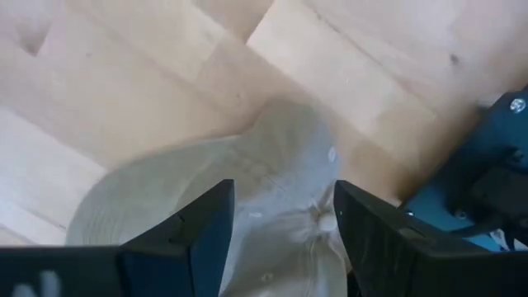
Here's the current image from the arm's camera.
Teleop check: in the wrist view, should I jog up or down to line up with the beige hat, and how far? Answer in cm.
down: 10.2
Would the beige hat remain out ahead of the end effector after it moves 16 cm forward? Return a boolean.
false
